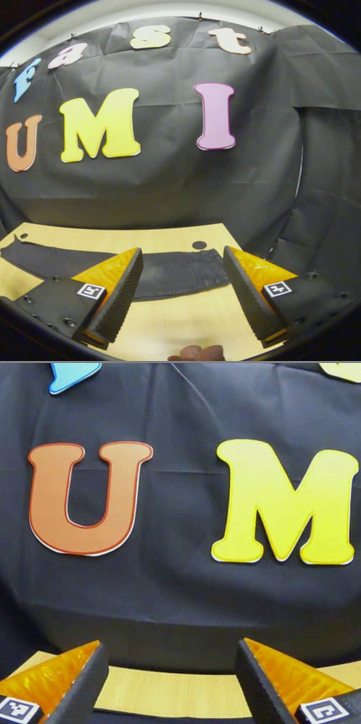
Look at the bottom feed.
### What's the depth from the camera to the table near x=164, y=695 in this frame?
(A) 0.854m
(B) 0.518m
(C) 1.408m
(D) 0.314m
B

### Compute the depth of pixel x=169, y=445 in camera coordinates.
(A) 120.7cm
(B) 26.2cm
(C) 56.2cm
C

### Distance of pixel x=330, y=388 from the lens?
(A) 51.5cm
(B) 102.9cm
A

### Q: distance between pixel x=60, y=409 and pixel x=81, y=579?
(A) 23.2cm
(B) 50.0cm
B

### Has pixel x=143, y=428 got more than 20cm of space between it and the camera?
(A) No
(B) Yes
B

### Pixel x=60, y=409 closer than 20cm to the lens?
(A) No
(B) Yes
A

